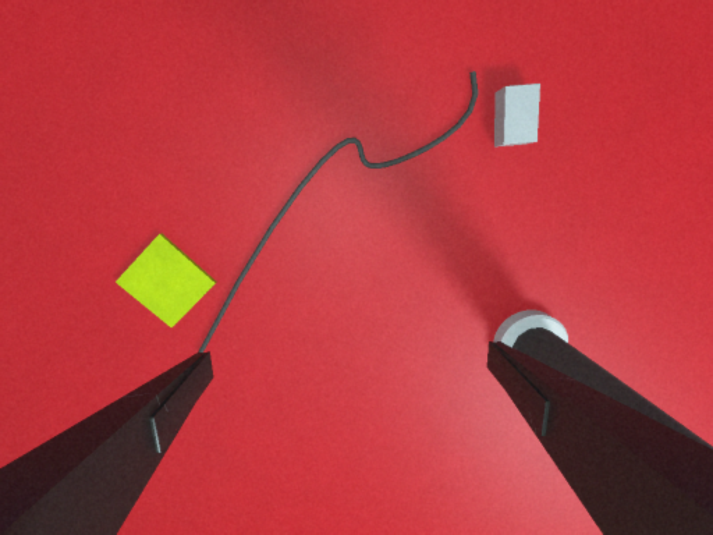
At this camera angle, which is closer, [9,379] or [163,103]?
[163,103]

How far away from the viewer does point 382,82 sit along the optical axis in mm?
347

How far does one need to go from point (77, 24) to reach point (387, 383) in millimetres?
532

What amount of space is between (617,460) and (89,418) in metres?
0.121

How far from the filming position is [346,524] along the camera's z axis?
497 millimetres

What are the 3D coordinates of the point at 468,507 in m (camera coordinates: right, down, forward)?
(0.174, 0.372, 0.496)

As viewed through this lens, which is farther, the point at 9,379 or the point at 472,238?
the point at 9,379

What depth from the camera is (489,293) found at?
0.410 m

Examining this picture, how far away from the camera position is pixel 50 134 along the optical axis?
349 mm

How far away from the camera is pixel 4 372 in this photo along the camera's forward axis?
416 millimetres

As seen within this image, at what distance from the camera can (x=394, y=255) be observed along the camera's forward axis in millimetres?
394

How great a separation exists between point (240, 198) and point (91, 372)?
0.308m

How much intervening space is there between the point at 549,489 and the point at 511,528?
91 mm

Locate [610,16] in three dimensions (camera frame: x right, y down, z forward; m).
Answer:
(0.268, -0.265, 0.338)

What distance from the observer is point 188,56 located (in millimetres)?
335

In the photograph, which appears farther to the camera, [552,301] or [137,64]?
[552,301]

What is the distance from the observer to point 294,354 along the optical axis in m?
0.423
